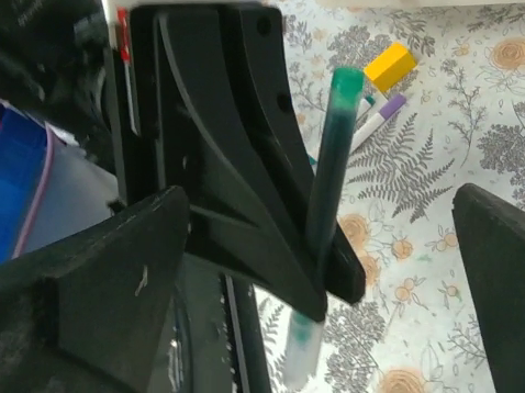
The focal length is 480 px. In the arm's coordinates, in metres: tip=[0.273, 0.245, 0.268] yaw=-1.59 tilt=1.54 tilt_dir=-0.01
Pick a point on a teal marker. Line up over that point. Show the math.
Teal marker: pixel (346, 99)
Spot straight below the gripper: (326, 198)
Gap right in the image ≈ 0.019 m
Gap up in the image ≈ 0.017 m
Image right, in the arm's axes = (cos(yaw), sin(yaw)) = (cos(-1.59), sin(-1.59)) = (-0.019, -1.000)
Image up, in the arm's axes = (-sin(yaw), cos(yaw)) = (1.000, -0.019)
Move = gap right * image right + gap up * image up = 0.019 * (-0.019, -1.000) + 0.017 * (1.000, -0.019) = (0.017, -0.019) m
Target = tip + move = (0.273, 0.245) + (0.017, -0.019) = (0.290, 0.226) m
Length of the move = sqrt(0.017^2 + (-0.019)^2) = 0.025 m
Lined up before the move (within 0.02 m)? 0.025 >= 0.02, so no
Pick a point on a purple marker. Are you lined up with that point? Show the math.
Purple marker: pixel (378, 119)
Spot straight below the gripper: (326, 198)
Gap right in the image ≈ -0.075 m (measured parallel to the ground, though from here the point appears right of the landing spot)
Gap up in the image ≈ 0.244 m
Image right, in the arm's axes = (cos(yaw), sin(yaw)) = (cos(-1.59), sin(-1.59)) = (-0.019, -1.000)
Image up, in the arm's axes = (-sin(yaw), cos(yaw)) = (1.000, -0.019)
Move = gap right * image right + gap up * image up = -0.075 * (-0.019, -1.000) + 0.244 * (1.000, -0.019) = (0.245, 0.070) m
Target = tip + move = (0.273, 0.245) + (0.245, 0.070) = (0.518, 0.315) m
Length of the move = sqrt(0.245^2 + 0.070^2) = 0.255 m
Lined up (within 0.02 m)? 0.255 >= 0.02, so no
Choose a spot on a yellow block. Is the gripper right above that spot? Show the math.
Yellow block: pixel (391, 66)
Spot straight below the gripper: (326, 198)
Gap right in the image ≈ -0.048 m (measured parallel to the ground, though from here the point appears right of the landing spot)
Gap up in the image ≈ 0.294 m
Image right, in the arm's axes = (cos(yaw), sin(yaw)) = (cos(-1.59), sin(-1.59)) = (-0.019, -1.000)
Image up, in the arm's axes = (-sin(yaw), cos(yaw)) = (1.000, -0.019)
Move = gap right * image right + gap up * image up = -0.048 * (-0.019, -1.000) + 0.294 * (1.000, -0.019) = (0.295, 0.042) m
Target = tip + move = (0.273, 0.245) + (0.295, 0.042) = (0.568, 0.287) m
Length of the move = sqrt(0.295^2 + 0.042^2) = 0.298 m
Lined up (within 0.02 m)? 0.298 >= 0.02, so no
